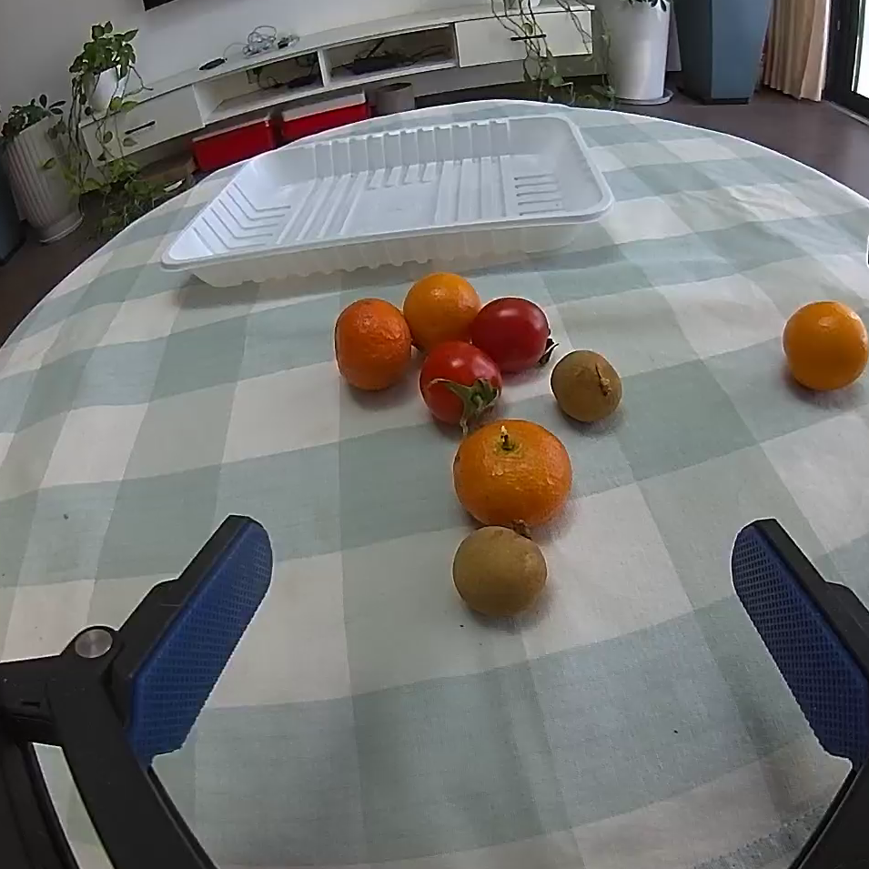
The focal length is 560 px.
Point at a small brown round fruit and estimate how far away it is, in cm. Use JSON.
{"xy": [586, 382], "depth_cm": 20.6}
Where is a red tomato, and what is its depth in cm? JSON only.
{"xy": [459, 382], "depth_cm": 20.9}
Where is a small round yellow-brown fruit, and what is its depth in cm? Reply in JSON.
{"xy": [500, 570], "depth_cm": 14.8}
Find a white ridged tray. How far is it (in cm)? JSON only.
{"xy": [505, 185], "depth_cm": 39.5}
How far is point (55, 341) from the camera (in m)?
0.294
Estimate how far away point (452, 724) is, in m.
0.133
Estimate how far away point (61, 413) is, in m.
0.242
